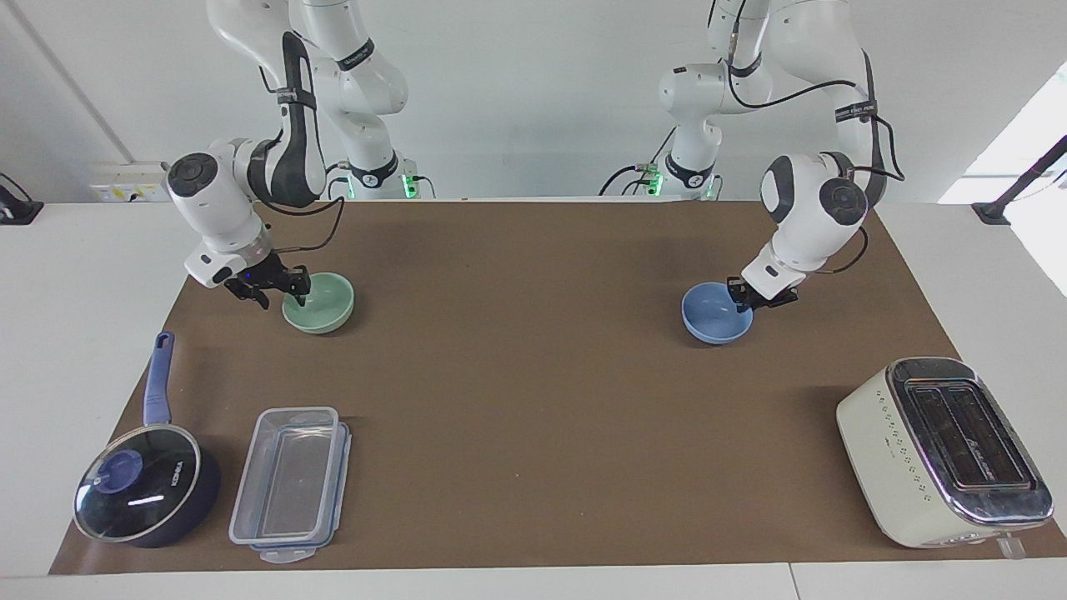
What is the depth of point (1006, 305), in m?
1.10
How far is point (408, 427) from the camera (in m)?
0.91
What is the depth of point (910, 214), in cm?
125.7
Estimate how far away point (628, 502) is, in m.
0.85
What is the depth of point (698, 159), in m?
1.26
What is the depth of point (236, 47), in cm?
76.2
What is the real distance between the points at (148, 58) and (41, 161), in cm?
68.8
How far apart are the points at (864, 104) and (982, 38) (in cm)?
134.0
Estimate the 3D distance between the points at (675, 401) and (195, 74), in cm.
171.7
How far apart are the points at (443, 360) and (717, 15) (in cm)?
87.5
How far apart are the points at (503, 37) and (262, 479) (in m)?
1.34
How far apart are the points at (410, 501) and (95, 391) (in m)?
0.63
